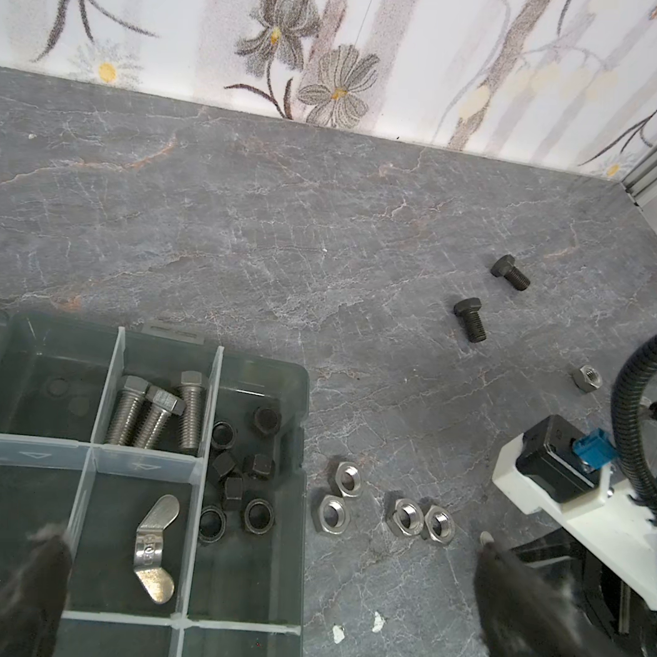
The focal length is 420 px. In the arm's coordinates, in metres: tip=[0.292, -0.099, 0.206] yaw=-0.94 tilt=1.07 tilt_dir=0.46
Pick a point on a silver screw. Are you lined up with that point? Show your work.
Silver screw: at (135, 385)
Spot straight below the gripper: (187, 590)
Error right in the image ≈ -0.042 m
Error up in the image ≈ 0.112 m
Image right, in the arm's axes = (cos(yaw), sin(yaw)) = (cos(-0.94), sin(-0.94)) = (0.590, -0.808)
Image up, in the arm's axes = (-sin(yaw), cos(yaw)) = (0.808, 0.590)
Move = error right · image right + error up · image up = -0.042 · (0.590, -0.808) + 0.112 · (0.808, 0.590) = (0.066, 0.100) m
New position = tip + move = (0.292, -0.099) + (0.066, 0.100) = (0.358, 0.001) m
Distance to move = √(0.066² + 0.100²) = 0.120 m
Lined up (within 0.02 m)? 0.120 ≥ 0.02, so no
